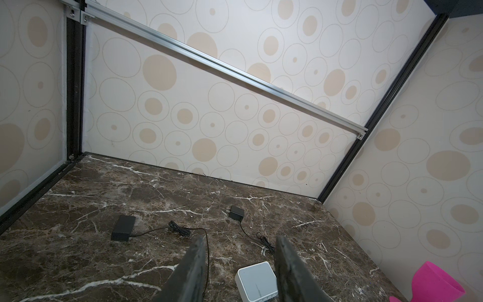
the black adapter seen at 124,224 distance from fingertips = 42.1 cm
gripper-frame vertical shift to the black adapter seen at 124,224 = down by 23.6 cm
